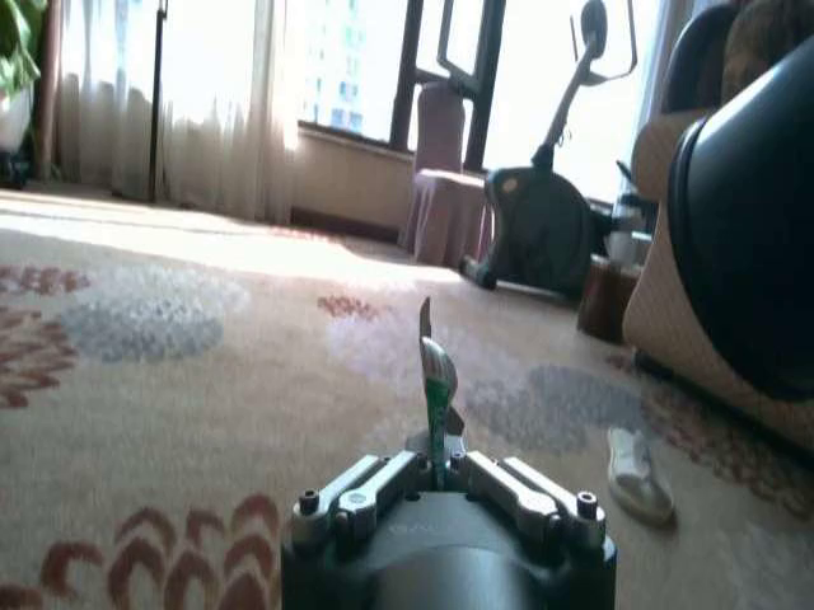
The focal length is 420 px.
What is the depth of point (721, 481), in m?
0.863
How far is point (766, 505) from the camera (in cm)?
80.9
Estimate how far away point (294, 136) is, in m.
2.737
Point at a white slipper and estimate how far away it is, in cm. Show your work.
Position in the image: (642, 492)
Edges: (611, 489), (653, 467)
Span in pixels = sqrt((653 - 611)**2 + (489 - 467)**2) = 47 px
True span ~ 7.9 cm
Distance from the camera = focal length * true span / span in pixels = 420 * 7.9 / 47 = 70.6 cm
